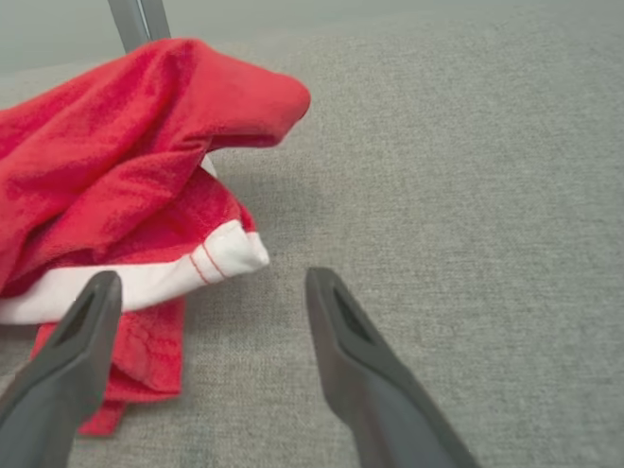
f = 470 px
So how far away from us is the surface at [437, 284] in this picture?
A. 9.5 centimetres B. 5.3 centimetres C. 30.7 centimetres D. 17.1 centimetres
D
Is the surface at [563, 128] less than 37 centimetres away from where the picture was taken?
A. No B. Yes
B
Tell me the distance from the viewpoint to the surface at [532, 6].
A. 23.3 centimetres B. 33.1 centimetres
B
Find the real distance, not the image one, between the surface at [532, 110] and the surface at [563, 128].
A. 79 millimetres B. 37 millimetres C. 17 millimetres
C
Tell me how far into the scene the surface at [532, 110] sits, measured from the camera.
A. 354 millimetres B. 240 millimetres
B
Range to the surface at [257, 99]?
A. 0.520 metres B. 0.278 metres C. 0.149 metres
C
